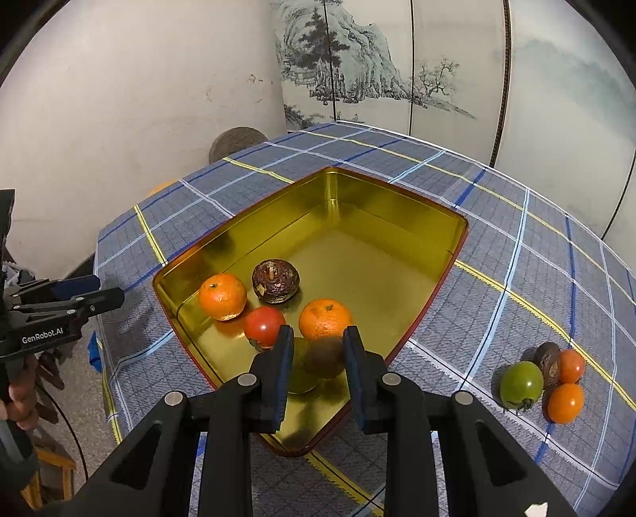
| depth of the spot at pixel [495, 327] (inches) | 6.7 |
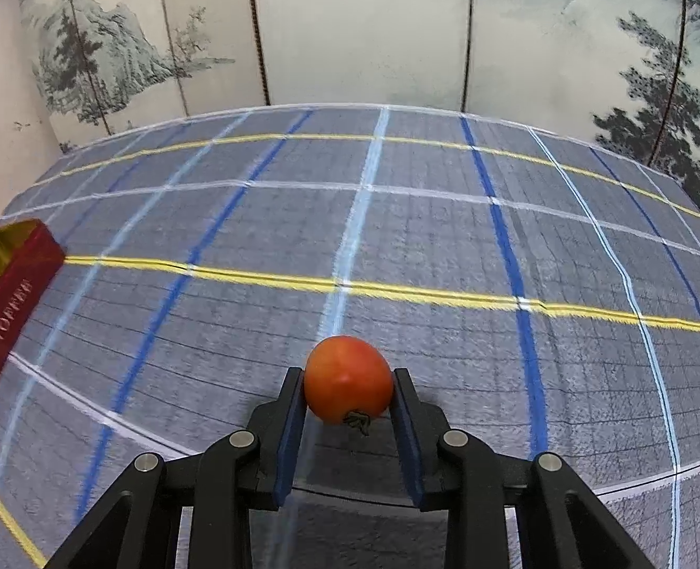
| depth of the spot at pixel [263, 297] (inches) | 7.0 |
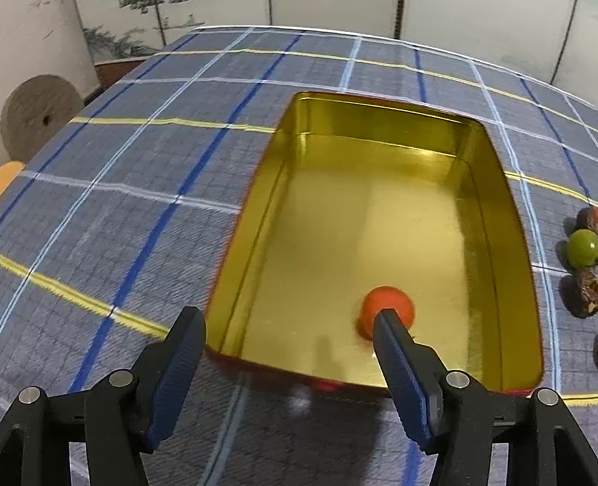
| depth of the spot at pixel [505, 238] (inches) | 7.9 |
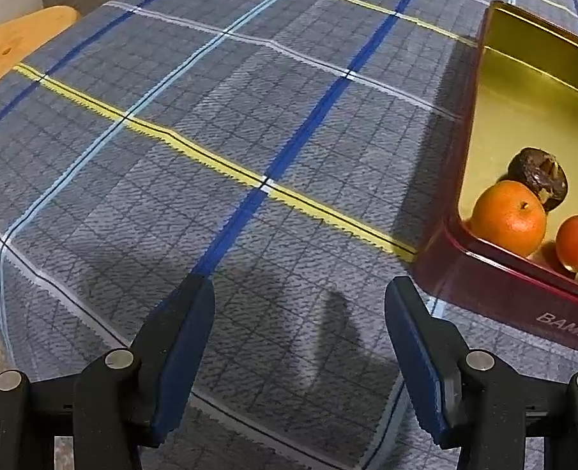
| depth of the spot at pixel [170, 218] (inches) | 7.5 |
